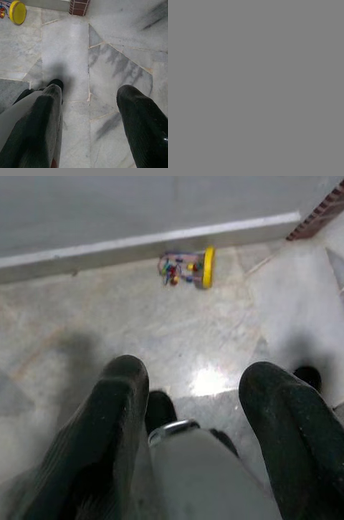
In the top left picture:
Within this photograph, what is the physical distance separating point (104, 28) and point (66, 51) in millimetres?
203

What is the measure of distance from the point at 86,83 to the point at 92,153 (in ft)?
1.057

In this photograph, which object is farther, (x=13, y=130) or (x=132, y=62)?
(x=132, y=62)

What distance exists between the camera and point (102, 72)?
0.656 metres

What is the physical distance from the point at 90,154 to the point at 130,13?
2.209 feet

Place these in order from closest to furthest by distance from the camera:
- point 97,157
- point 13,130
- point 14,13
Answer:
1. point 13,130
2. point 14,13
3. point 97,157

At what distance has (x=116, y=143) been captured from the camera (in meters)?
0.680

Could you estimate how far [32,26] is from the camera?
60.2 cm

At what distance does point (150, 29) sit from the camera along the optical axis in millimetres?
684

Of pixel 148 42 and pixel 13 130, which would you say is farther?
pixel 148 42

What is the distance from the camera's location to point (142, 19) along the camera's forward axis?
67.5 cm

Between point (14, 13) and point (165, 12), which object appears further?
point (165, 12)

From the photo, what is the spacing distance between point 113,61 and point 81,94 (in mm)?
212

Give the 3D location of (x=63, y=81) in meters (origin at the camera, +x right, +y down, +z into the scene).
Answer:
(-0.090, -0.013, 0.631)

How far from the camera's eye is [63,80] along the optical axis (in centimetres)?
63.0

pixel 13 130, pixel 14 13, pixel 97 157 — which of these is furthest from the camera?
pixel 97 157

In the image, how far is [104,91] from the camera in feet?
2.167

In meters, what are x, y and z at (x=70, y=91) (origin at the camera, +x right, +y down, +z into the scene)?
(-0.059, 0.032, 0.637)

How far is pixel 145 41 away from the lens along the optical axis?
0.684 meters

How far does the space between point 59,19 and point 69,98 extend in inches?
13.90

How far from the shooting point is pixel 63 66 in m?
0.628

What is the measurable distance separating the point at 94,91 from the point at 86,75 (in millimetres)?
84

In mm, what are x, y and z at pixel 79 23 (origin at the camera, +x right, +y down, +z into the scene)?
(-23, -269, 630)
